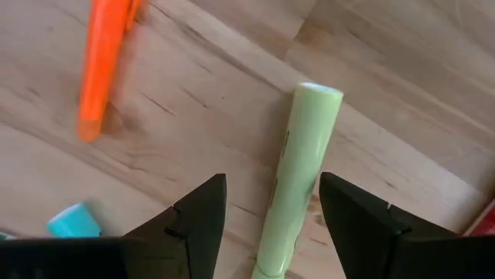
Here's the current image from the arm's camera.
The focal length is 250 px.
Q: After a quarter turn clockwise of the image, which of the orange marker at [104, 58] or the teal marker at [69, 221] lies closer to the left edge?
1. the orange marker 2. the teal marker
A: 2
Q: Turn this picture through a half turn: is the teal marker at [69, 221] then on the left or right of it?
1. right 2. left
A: 1
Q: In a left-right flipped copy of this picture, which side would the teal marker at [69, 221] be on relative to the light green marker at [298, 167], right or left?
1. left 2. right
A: 2
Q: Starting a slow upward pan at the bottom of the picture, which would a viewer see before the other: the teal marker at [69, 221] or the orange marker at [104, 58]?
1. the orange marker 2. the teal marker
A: 2
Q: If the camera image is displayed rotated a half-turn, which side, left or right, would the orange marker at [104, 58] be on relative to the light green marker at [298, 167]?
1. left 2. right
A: 2
